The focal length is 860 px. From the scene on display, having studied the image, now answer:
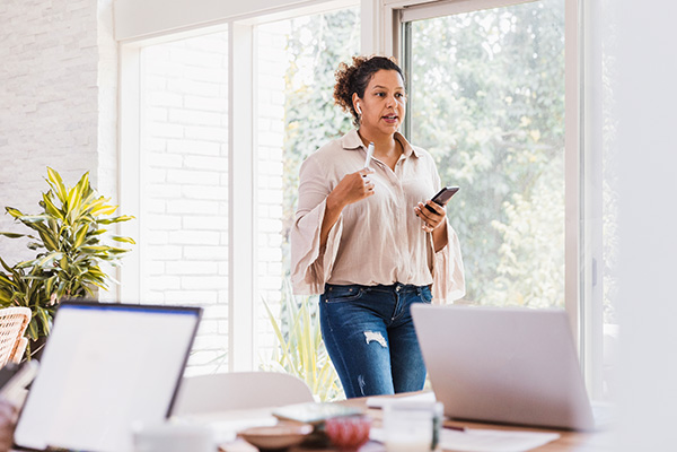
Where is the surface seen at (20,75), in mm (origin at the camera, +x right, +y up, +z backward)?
(-1986, 942, -5391)

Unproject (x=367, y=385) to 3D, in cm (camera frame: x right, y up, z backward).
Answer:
(8, -45, -240)

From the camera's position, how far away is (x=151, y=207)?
5.04 metres

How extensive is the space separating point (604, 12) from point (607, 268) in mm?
906

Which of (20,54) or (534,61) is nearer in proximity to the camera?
(534,61)

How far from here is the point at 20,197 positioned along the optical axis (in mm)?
5352

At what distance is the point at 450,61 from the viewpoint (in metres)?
3.51

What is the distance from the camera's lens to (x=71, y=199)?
438 centimetres

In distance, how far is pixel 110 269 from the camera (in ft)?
16.3

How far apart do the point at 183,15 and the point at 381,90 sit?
7.34 feet

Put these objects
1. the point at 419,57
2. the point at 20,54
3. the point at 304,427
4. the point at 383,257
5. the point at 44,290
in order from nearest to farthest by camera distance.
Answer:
the point at 304,427 < the point at 383,257 < the point at 419,57 < the point at 44,290 < the point at 20,54

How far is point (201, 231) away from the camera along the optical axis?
15.9 feet

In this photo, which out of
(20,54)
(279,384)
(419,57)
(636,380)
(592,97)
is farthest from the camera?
(20,54)

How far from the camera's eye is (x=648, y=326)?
565 millimetres

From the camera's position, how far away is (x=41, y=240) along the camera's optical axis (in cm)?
447

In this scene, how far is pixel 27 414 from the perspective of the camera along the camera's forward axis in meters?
1.19

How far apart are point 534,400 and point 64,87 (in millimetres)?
4319

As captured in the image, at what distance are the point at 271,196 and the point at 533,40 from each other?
1785 millimetres

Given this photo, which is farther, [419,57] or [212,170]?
[212,170]

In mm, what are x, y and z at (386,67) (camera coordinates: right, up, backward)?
(152, 503, -2736)

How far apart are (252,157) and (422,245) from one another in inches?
79.2

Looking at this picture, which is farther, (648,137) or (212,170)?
(212,170)

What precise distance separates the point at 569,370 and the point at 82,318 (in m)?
0.73
